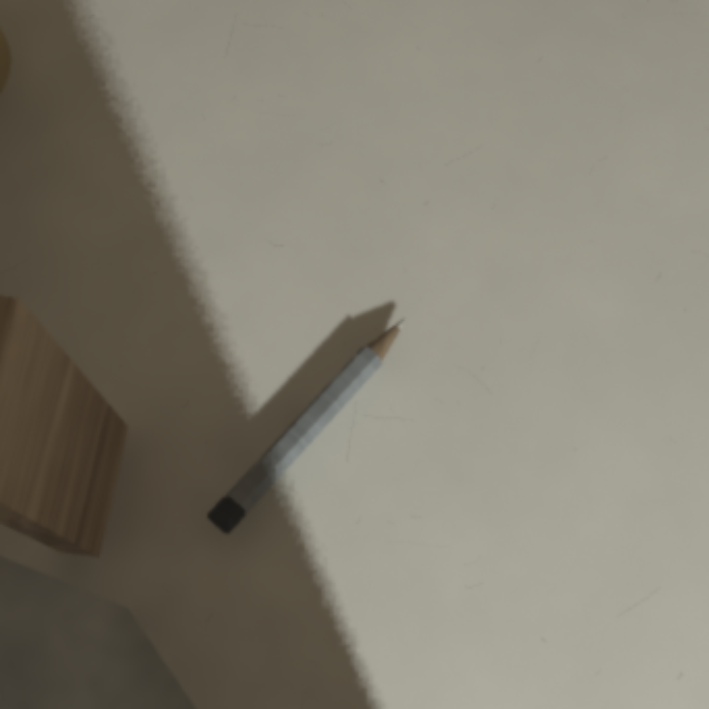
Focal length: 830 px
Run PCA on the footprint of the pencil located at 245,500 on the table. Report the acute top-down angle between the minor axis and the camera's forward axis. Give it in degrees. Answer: 50
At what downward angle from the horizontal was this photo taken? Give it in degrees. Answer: 67
